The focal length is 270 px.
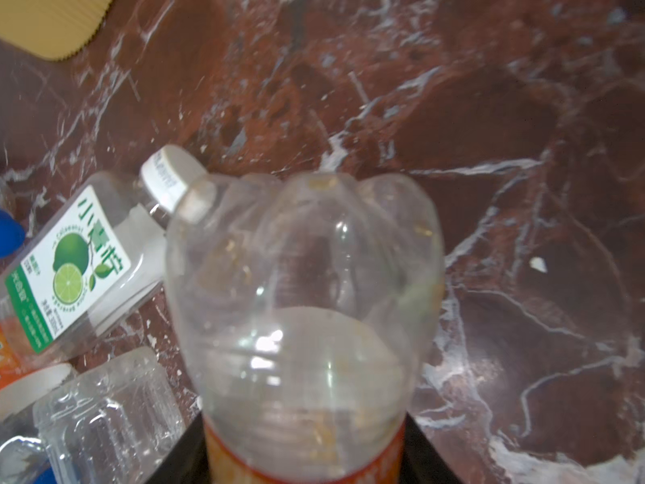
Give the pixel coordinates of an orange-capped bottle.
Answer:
(304, 293)

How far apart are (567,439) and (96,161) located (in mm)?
325

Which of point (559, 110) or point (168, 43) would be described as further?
point (168, 43)

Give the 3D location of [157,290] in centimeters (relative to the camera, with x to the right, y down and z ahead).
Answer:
(-11.6, 3.2, 18.1)

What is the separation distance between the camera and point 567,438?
0.453 ft

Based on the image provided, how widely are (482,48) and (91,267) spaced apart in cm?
23.6

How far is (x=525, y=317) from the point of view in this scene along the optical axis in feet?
0.46

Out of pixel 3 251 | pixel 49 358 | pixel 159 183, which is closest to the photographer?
pixel 159 183

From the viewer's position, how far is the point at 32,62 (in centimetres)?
20.6

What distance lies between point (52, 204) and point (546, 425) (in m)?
0.35

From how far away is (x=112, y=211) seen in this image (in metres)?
0.14

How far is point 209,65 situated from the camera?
0.17 metres

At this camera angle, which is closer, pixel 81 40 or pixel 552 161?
pixel 552 161

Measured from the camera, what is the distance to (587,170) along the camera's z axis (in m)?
0.14

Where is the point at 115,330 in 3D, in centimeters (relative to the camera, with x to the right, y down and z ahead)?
(-15.5, 6.2, 18.9)

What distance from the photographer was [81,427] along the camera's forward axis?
133mm

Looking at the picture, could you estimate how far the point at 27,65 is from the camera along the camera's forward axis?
0.21m

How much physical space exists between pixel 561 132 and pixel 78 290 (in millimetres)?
265
